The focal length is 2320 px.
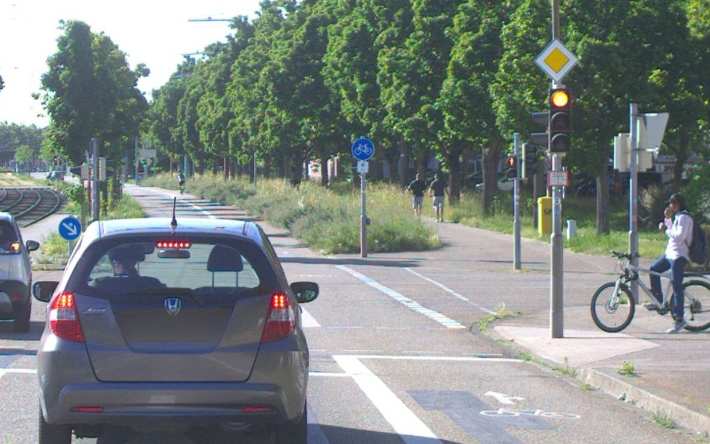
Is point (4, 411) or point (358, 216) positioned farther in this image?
point (358, 216)

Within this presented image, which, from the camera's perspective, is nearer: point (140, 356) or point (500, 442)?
point (140, 356)

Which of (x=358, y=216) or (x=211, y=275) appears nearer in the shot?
(x=211, y=275)

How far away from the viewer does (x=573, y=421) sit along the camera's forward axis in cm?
1803

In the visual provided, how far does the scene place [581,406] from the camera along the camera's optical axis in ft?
63.8

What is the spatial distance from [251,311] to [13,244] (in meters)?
16.2

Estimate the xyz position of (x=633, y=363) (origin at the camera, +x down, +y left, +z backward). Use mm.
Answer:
(1484, -2945, -24631)

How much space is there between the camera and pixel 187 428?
13.7 m

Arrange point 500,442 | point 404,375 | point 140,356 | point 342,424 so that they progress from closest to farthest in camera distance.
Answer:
point 140,356, point 500,442, point 342,424, point 404,375

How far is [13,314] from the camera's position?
29999 millimetres

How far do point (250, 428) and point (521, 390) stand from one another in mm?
7737

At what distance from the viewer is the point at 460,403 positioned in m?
19.2

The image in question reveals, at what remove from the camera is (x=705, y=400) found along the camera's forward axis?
18617 mm

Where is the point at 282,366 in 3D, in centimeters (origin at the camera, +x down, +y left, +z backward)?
(85, 43, -1372)

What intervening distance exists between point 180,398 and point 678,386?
7.97 meters

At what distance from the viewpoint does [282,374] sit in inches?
540

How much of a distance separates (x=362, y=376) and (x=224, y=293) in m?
7.63

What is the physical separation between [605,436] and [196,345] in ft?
14.0

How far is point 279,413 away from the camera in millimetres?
13794

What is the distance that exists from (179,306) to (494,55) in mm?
63198

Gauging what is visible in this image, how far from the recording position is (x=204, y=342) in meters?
13.7

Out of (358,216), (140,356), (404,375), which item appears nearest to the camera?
(140,356)

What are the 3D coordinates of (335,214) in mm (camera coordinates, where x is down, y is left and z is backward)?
(-232, 643, -77020)
